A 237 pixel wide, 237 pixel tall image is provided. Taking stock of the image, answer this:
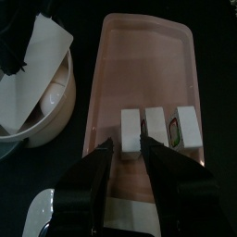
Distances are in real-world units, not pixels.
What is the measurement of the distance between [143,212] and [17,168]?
0.486 ft

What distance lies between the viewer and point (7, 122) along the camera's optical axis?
0.459 feet

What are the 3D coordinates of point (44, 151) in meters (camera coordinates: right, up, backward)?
(-0.090, -0.029, -0.176)

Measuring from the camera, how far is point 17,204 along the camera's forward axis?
0.517 feet

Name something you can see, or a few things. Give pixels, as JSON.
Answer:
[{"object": "pink tray", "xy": [139, 55]}]

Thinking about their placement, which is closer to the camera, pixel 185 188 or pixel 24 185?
pixel 185 188

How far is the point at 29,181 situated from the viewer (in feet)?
0.541

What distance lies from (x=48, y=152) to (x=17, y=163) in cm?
3.6

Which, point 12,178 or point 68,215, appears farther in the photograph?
point 12,178

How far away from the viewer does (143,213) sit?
146 mm

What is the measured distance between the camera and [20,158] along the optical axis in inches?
6.77

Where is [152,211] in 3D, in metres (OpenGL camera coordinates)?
(0.034, -0.071, -0.148)

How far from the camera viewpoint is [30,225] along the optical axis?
136mm

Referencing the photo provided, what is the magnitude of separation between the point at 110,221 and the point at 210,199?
101mm

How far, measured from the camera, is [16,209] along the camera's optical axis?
0.156 metres

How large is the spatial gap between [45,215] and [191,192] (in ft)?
0.439

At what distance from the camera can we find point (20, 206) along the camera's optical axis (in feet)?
0.516
